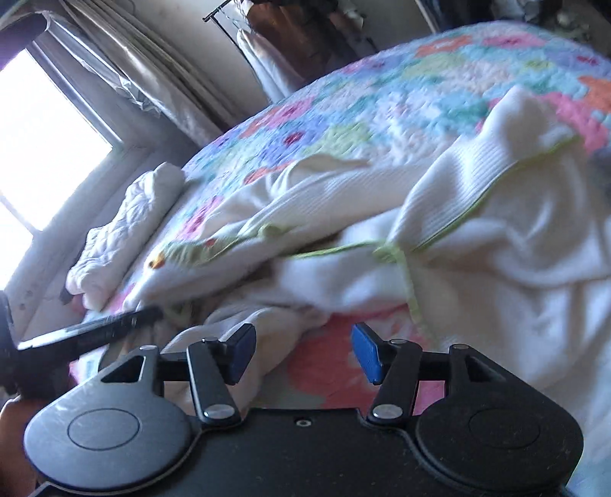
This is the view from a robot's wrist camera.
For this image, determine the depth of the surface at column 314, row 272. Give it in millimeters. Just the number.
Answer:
193
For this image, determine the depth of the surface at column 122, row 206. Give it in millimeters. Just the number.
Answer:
814
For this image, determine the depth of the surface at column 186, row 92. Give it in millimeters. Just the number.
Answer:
1242
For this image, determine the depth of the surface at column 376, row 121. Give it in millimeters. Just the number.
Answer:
381
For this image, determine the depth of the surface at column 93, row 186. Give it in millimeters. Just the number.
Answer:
1098
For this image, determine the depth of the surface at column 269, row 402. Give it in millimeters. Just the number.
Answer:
192
